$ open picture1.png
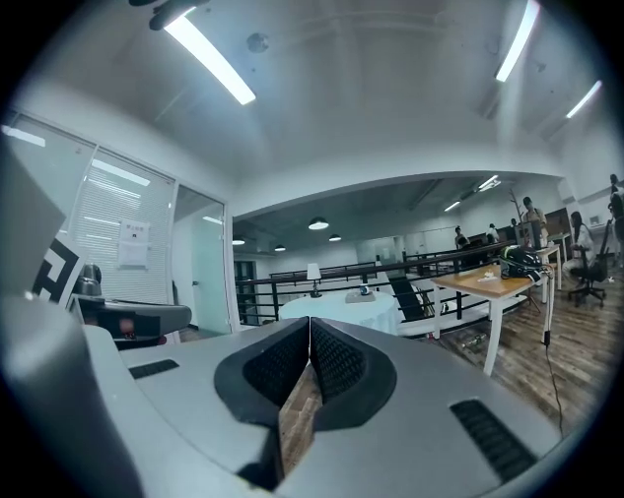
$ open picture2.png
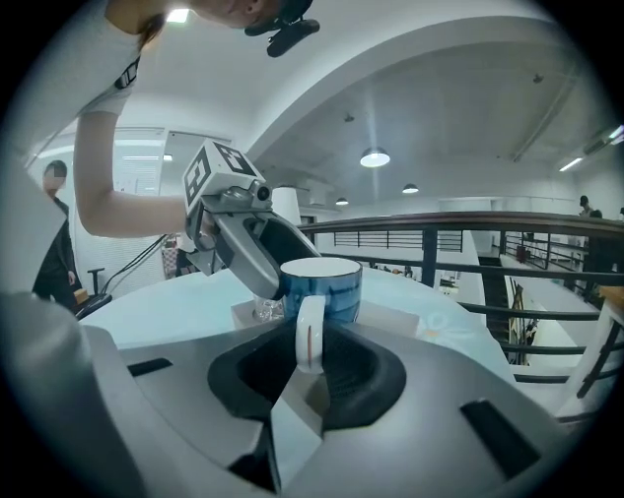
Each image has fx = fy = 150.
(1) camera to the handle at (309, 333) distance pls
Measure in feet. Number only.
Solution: 0.3
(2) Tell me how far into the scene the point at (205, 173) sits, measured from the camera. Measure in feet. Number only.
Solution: 0.4
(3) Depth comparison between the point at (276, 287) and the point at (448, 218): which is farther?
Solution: point at (448, 218)
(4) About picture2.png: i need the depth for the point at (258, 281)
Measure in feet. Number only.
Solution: 0.4
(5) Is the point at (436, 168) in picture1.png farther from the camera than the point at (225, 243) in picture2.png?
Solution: Yep.
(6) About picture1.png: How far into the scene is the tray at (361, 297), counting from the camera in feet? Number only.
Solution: 3.8
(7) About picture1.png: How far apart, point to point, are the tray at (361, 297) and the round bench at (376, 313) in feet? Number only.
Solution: 1.0
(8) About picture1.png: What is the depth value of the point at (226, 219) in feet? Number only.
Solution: 7.3
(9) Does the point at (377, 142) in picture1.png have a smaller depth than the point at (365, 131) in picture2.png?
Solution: Yep.
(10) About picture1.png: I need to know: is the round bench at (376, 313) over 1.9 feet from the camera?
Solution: Yep.
